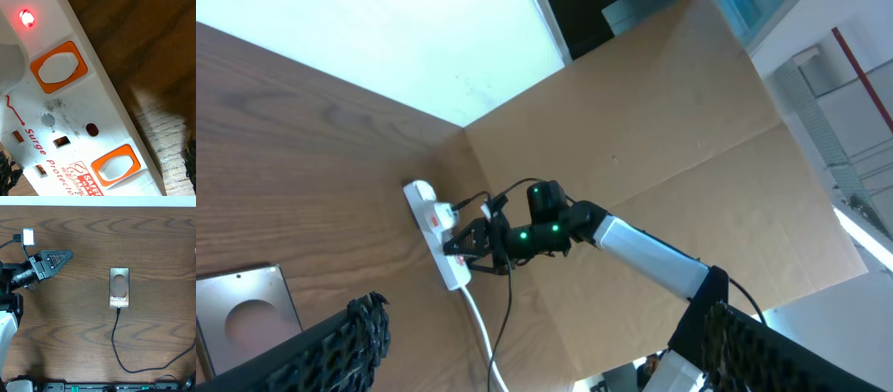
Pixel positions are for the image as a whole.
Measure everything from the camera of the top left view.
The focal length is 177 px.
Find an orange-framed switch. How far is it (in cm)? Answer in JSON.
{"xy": [58, 66], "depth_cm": 7.4}
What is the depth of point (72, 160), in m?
0.09
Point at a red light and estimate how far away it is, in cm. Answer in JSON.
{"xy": [27, 17], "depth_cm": 6.9}
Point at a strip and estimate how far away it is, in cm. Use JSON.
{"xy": [81, 125], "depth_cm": 7.9}
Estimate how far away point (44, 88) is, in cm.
7.7
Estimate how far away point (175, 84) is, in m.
0.09
